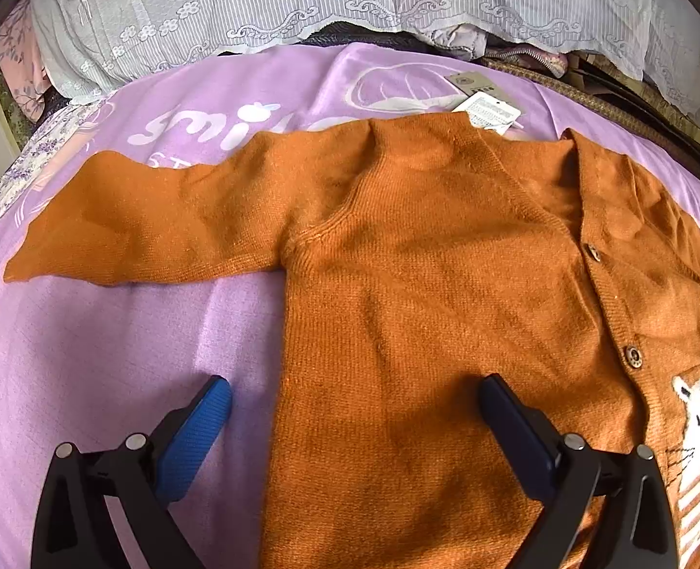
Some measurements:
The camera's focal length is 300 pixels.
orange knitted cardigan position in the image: column 431, row 293
